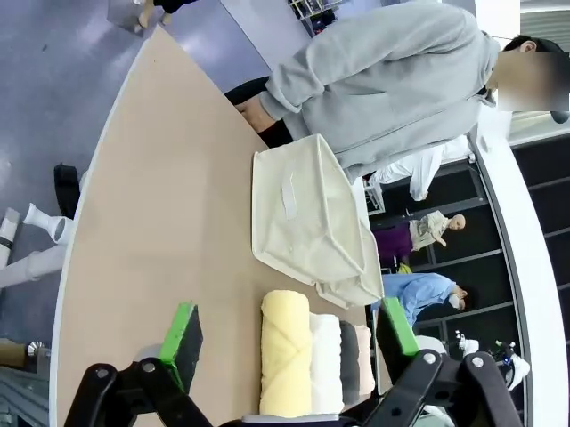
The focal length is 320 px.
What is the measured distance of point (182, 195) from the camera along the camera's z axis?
0.398 metres

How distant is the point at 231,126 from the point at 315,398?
52.2cm

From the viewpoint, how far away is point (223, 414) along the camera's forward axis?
35.7 centimetres

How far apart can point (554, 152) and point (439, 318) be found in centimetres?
343.1

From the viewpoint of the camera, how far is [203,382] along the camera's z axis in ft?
1.135

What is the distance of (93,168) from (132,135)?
74 mm

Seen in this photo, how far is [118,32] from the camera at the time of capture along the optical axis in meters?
1.314

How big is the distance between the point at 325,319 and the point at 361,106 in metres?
0.438

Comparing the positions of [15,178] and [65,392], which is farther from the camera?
[15,178]

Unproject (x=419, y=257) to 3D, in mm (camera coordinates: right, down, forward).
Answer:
(2166, 632, 4879)

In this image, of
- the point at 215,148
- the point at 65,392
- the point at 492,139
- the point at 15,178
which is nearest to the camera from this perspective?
the point at 65,392

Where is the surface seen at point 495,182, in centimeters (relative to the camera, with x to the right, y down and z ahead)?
(342.6, -57.9, 445.1)

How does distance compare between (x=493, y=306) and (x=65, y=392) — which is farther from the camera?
(x=493, y=306)

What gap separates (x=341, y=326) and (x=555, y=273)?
14.583ft

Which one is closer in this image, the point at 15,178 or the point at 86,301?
the point at 86,301

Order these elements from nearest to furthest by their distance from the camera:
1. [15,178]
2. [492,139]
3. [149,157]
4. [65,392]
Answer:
1. [65,392]
2. [149,157]
3. [15,178]
4. [492,139]

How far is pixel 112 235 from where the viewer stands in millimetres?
284

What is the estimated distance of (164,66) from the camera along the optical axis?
40.7 centimetres

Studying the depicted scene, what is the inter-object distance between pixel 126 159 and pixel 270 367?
353mm

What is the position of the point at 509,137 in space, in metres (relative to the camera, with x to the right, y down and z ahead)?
(3.836, -1.380, 4.442)

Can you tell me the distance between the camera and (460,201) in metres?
4.774

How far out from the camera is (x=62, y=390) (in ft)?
0.618

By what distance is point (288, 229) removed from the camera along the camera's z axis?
0.524 m
